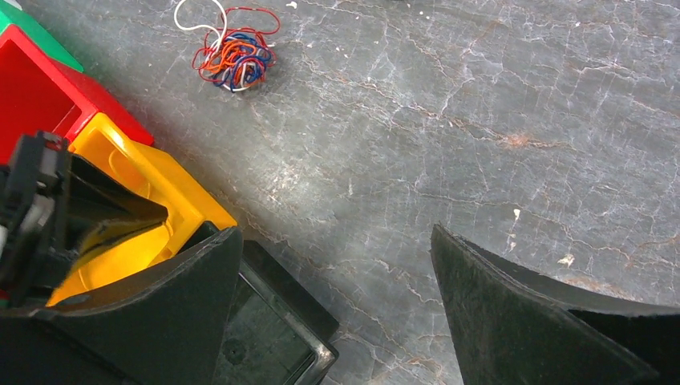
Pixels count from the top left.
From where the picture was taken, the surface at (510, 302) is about 81 mm away.
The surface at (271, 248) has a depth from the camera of 297 mm.
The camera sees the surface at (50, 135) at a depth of 206 mm.
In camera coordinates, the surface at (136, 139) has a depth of 300 mm.
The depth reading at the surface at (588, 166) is 257 mm.
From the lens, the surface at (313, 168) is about 298 mm away.
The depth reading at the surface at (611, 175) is 254 mm.
